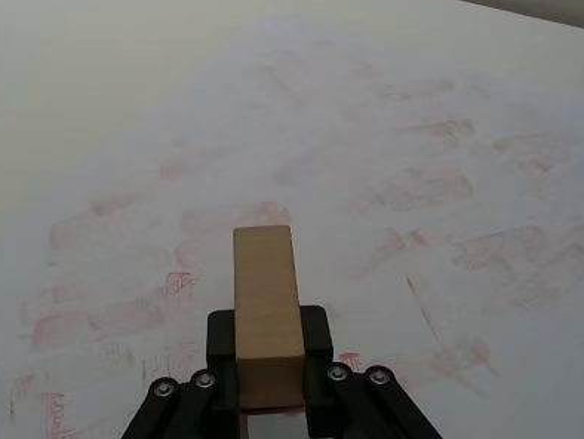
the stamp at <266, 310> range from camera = 7 inches
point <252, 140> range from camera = 10 inches
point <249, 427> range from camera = 7 inches
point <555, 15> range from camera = 14 inches
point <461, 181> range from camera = 10 inches
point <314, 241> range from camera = 9 inches
